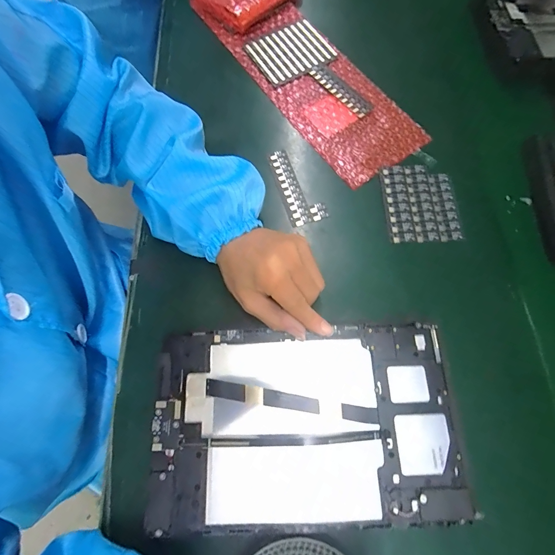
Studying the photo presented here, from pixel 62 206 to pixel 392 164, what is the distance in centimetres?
32.6

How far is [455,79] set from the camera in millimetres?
538

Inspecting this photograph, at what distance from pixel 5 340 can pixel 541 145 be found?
531mm

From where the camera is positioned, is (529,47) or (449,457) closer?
(449,457)

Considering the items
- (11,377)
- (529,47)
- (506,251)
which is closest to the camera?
(11,377)

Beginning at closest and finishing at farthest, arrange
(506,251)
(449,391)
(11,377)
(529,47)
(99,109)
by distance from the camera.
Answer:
(11,377) < (449,391) < (99,109) < (506,251) < (529,47)

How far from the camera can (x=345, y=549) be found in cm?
23.2

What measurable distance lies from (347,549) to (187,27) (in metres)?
0.616

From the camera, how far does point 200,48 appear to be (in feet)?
1.441

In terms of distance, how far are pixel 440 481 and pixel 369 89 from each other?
41.6 centimetres

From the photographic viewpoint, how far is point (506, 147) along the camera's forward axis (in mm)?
383

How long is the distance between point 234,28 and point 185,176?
0.969 ft

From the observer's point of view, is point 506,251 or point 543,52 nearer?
point 506,251

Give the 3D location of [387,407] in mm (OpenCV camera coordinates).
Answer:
(89, 105, 257)

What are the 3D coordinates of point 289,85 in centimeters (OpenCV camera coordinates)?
(1.6, -24.2, 40.2)

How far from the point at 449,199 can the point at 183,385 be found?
32.6 centimetres

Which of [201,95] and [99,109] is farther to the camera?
[201,95]

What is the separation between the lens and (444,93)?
1.900 feet

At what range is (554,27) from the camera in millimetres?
416

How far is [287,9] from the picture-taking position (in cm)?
44.4

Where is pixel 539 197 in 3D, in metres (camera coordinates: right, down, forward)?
(0.281, -0.086, 0.343)

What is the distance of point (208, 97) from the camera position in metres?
0.415

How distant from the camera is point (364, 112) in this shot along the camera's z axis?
1.259 feet
